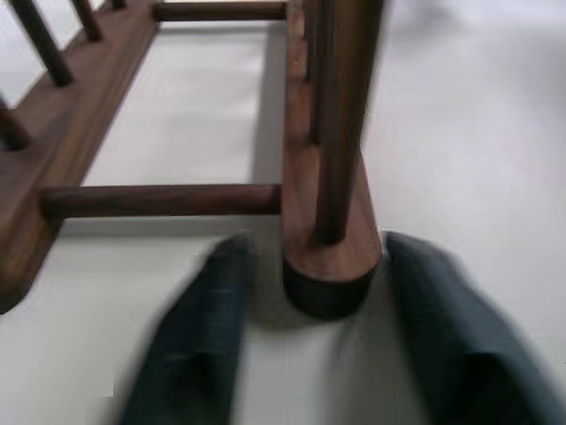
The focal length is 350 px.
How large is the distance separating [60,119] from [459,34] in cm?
20.1

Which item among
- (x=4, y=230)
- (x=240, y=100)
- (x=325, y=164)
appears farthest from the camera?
(x=240, y=100)

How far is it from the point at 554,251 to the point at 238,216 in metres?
0.094

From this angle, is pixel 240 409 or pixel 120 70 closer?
pixel 240 409

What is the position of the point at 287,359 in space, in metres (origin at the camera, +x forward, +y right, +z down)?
(0.084, 0.001, 0.035)

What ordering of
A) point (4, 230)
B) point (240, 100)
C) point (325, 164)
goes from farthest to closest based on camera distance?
point (240, 100) > point (4, 230) > point (325, 164)

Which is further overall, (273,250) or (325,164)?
(273,250)

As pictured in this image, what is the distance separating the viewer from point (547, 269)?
3.74 inches

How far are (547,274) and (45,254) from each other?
0.469 feet

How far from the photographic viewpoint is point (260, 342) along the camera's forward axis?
8.6 centimetres

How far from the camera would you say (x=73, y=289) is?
95mm

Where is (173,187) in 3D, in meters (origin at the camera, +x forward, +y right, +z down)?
(0.107, -0.034, -0.008)

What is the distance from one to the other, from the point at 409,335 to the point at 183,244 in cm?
6.6

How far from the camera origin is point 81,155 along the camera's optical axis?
132mm

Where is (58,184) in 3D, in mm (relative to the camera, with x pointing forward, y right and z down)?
(117, -77, -10)

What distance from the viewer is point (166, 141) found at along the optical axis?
140 mm

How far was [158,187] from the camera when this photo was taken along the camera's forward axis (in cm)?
10.8

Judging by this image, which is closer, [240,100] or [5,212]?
[5,212]

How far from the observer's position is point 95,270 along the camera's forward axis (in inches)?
3.88

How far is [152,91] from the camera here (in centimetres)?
16.4

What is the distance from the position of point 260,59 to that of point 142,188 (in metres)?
0.110

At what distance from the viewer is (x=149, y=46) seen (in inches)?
7.76
